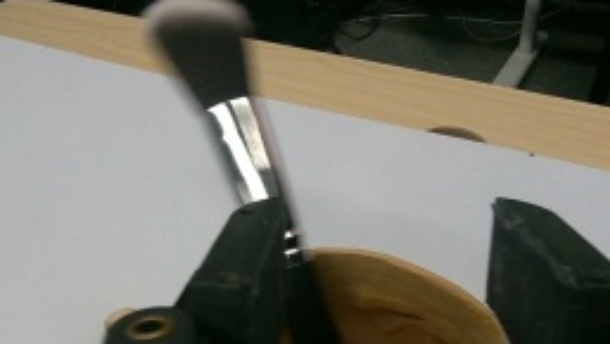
The depth of the brush located at (236,126) is 0.141 meters.
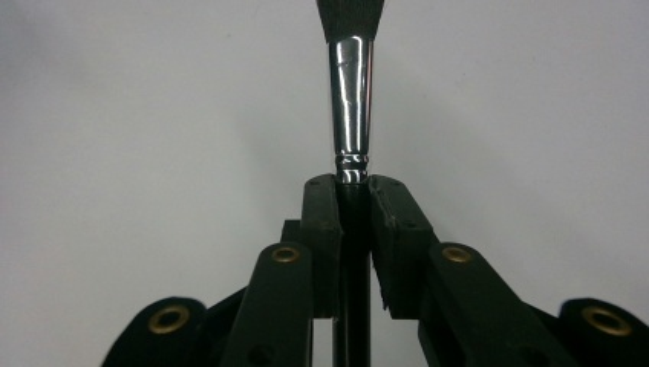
The depth of the spot at (94,233) is 0.170 meters.
